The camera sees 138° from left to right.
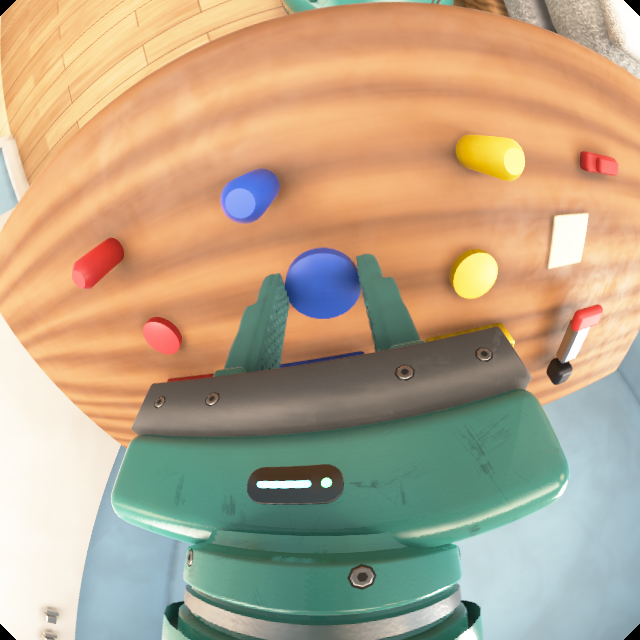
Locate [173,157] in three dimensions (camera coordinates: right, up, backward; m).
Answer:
(-0.103, 0.114, -0.143)

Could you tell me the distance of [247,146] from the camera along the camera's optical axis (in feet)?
0.470

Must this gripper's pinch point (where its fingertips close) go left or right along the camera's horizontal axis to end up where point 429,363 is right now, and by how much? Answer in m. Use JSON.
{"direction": "right", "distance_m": 0.025}

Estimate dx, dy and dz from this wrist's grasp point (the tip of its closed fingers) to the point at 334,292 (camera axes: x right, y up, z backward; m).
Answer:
(0.007, -0.008, 0.000)

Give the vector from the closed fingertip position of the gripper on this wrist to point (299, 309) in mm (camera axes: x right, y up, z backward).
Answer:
(-13, -17, -9)

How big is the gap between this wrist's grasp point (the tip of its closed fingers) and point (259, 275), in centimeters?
7.3

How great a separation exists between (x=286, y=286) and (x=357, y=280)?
0.040m

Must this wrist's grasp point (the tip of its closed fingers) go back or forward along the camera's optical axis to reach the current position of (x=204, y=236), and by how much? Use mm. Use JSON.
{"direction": "forward", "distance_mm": 31}

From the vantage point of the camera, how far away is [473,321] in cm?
23.1

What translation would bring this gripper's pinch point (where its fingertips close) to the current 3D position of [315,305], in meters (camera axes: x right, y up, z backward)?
(-0.003, -0.015, -0.005)

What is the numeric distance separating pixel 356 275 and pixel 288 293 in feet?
0.132

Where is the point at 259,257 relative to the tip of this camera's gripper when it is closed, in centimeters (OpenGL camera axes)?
(-4.7, 2.4, -4.4)

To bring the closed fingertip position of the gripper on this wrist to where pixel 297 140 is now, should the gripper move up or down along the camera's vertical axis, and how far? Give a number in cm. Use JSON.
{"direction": "up", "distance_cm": 9.0}

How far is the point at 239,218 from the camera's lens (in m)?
0.126

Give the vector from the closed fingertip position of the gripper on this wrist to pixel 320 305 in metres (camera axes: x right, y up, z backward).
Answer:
(0.000, -0.015, -0.005)

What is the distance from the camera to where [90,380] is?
0.310 m

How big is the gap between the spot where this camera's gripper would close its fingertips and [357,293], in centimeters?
2.3

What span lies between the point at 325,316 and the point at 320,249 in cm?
4.2

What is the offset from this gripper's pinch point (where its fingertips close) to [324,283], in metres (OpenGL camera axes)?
(0.002, -0.003, 0.004)

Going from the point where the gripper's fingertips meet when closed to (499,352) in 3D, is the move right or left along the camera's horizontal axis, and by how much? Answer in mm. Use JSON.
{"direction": "right", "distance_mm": 43}
